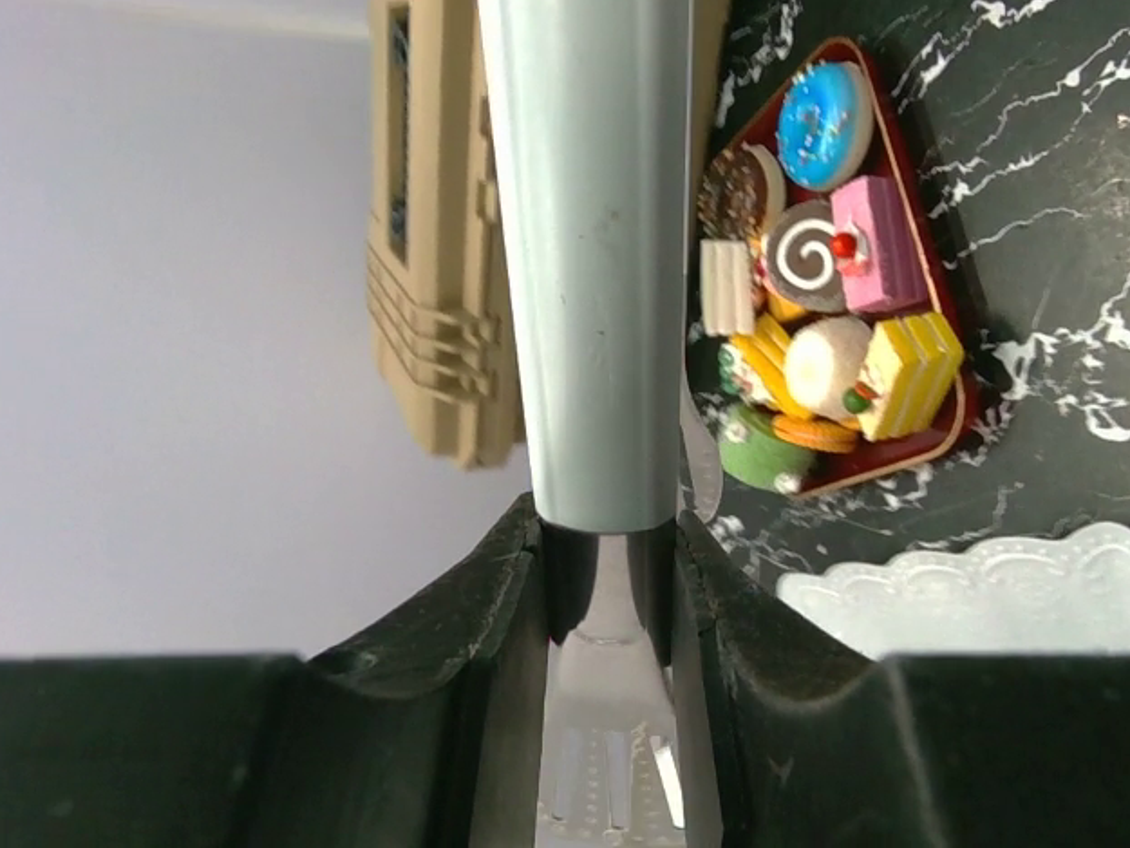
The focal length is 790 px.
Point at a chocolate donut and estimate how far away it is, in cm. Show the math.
Position in the image: (800, 259)
Edges: (794, 206), (809, 310)
Span in pixels = √((809 − 794)² + (310 − 206)²) = 105 px
Actual span ≈ 5.9 cm
Distance from the camera = focal length × actual span ÷ span in pixels = 790 × 5.9 ÷ 105 = 44.4 cm
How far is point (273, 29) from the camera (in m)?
0.761
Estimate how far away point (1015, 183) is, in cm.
36.1
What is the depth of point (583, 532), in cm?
11.4
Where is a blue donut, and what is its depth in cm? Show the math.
Position in the image: (827, 105)
Edges: (824, 64), (824, 190)
Span in pixels = 190 − 64 = 126 px
Actual span ≈ 6.7 cm
Distance from the camera = focal length × actual span ÷ span in pixels = 790 × 6.7 ÷ 126 = 42.0 cm
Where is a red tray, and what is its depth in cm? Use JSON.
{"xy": [879, 458], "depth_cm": 44.4}
